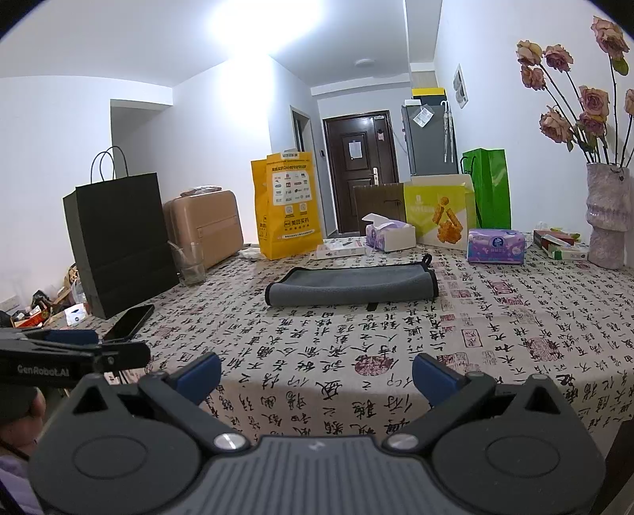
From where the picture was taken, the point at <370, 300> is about 47.9 centimeters away.
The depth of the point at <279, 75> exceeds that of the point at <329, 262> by 237.3 centimeters.
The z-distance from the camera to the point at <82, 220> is 49.6 centimeters.
